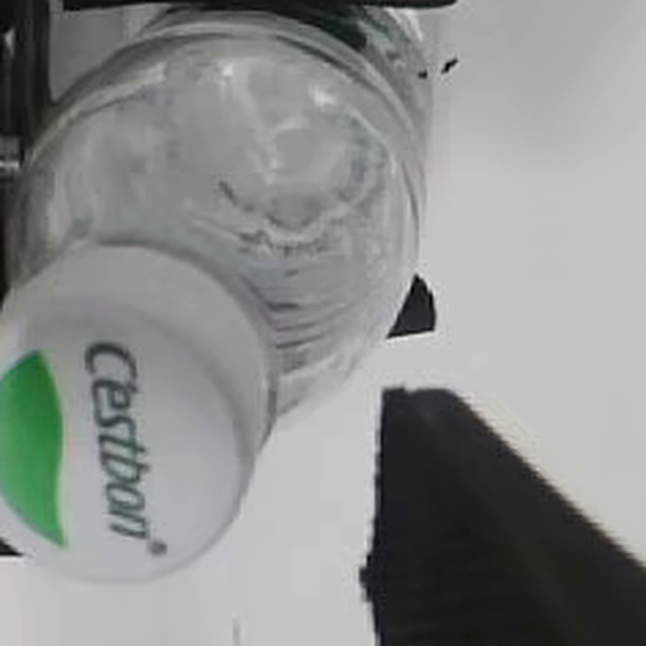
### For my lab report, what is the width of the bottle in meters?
Just about 0.058 m.

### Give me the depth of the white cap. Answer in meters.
0.129 m from the camera.

